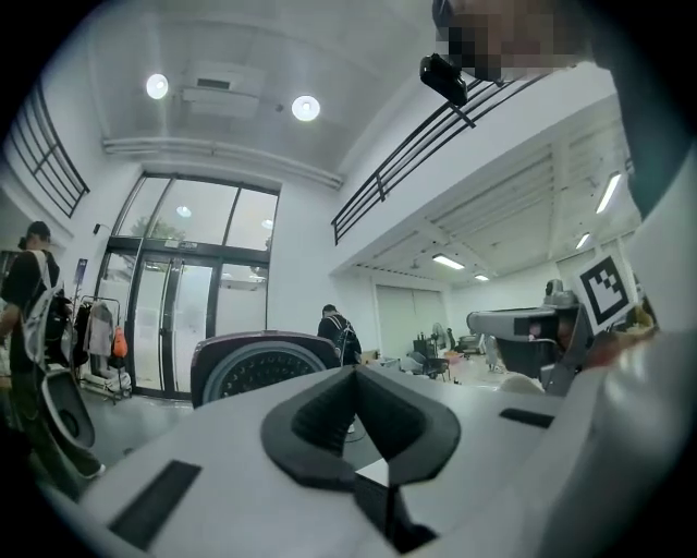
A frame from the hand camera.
The spot at (493,253) lies at roughly 3.20 meters from the camera.
The spot at (367,209) appears at a camera distance of 2.63 meters.
Of the spot at (301,316) and the spot at (474,162), the one nearer the lens is the spot at (474,162).
Seen from the camera, the spot at (429,226) lies at a depth of 2.15 meters.
Looking through the camera, the spot at (427,310) is about 4.97 meters away.
The spot at (341,203) is at a depth of 3.70 meters.
The distance from the spot at (367,209) to the spot at (301,316) is 2.20 meters.
